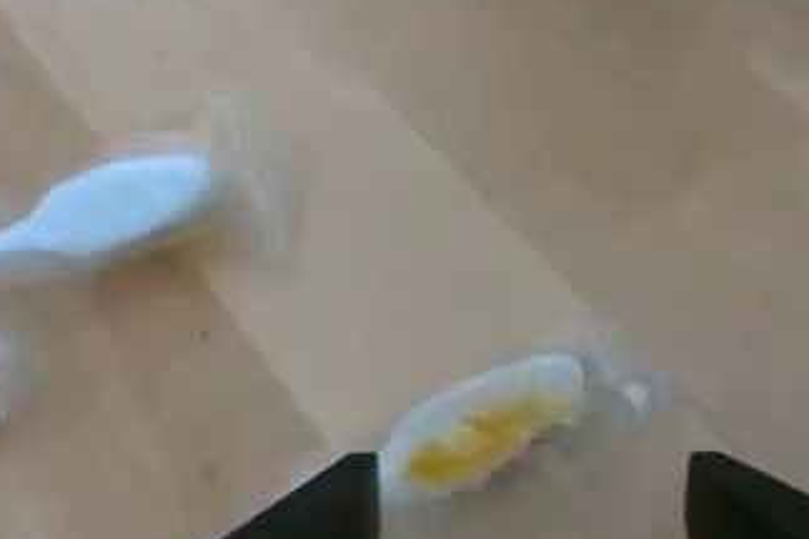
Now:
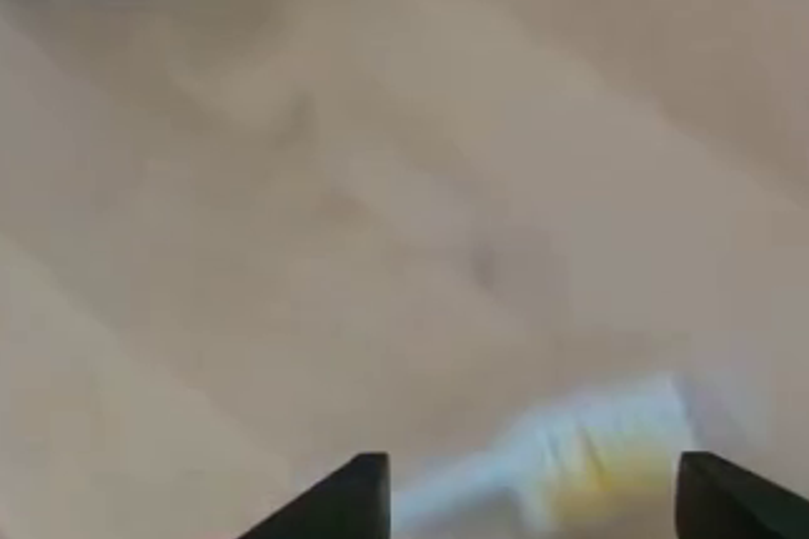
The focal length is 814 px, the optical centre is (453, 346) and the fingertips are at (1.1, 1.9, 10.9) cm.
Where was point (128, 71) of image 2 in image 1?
[697, 53]
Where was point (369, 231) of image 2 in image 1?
out of view
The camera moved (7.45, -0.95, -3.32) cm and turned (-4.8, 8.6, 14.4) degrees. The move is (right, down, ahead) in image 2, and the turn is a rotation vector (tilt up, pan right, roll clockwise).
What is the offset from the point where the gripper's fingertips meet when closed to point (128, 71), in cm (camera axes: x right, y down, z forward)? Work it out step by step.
Same point in image 1: (697, 53)
Lens distortion: small
With the camera's turn undone = (697, 53) rotated by (4.8, -8.6, -14.4) degrees = (487, -55)
Disparity in x = 487 - 128 = 359 px
Pixels from centre = 487 - 453 = 34 px
Depth = (focal length * move right - pixels from centre * move ahead) / disparity = (814 * 7.45 - 34 * (-3.32)) / 359 = (6064.3 - (-112.88)) / 359 = 6177.18 / 359 = 17.2 cm
Right of the camera = (x - centre x) * depth / focal length = (128 - 453) * 17.2 / 814 = -6.9 cm
Down from the camera = (y - centre y) * depth / focal length = (71 - 346) * 17.2 / 814 = -5.8 cm
Offset = (right, down, depth) - fingertips = (-6.9, -5.8, 17.2) - (1.1, 1.9, 10.9) = (-8.0, -7.7, 6.3) cm
Would the fingertips close on that exact spot? no
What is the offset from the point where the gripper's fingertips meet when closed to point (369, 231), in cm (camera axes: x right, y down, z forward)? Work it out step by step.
Same point in image 1: out of view, so can't triangulate
Estimated depth ≈ 15.7 cm
Right of the camera = (x - centre x) * depth / focal length = (369 - 453) * 15.7 / 814 = -1.6 cm
Down from the camera = (y - centre y) * depth / focal length = (231 - 346) * 15.7 / 814 = -2.2 cm
Offset = (right, down, depth) - fingertips = (-1.6, -2.2, 15.7) - (1.1, 1.9, 10.9) = (-2.7, -4.1, 4.8) cm
Would the fingertips close on that exact spot? no
